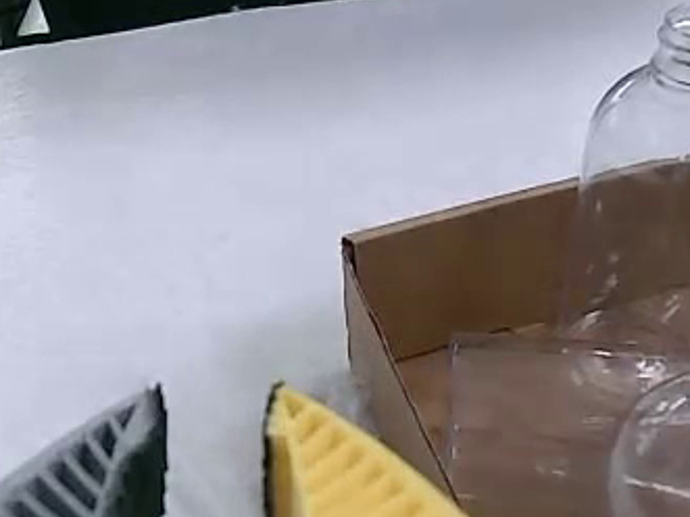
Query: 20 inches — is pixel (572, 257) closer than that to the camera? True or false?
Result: true
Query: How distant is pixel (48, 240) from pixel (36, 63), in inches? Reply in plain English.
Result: Best guess: 5.2 inches.
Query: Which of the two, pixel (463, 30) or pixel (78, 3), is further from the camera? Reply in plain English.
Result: It would be pixel (78, 3).
